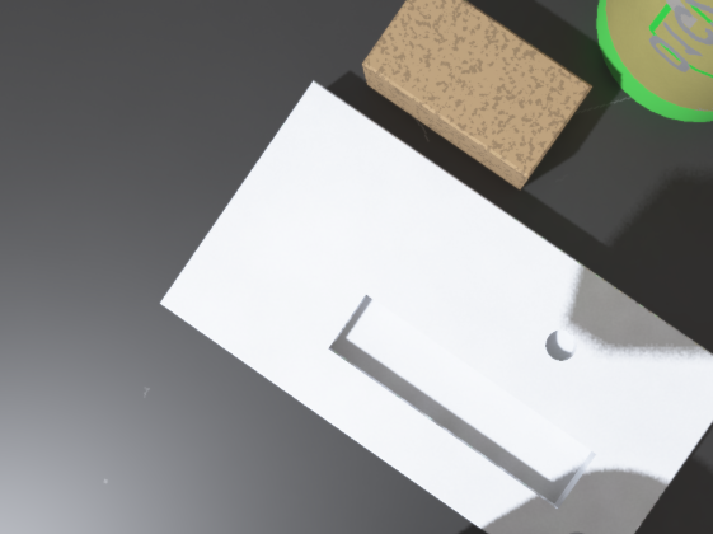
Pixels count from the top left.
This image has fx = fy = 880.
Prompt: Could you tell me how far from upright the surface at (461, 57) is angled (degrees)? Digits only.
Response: 90

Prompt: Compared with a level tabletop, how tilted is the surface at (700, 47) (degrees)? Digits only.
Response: 90

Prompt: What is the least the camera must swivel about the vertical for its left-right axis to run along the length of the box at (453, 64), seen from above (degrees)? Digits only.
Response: 35

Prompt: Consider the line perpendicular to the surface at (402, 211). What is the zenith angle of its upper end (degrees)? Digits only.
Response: 0

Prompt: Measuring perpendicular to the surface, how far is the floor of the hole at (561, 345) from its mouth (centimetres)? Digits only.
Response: 0.6

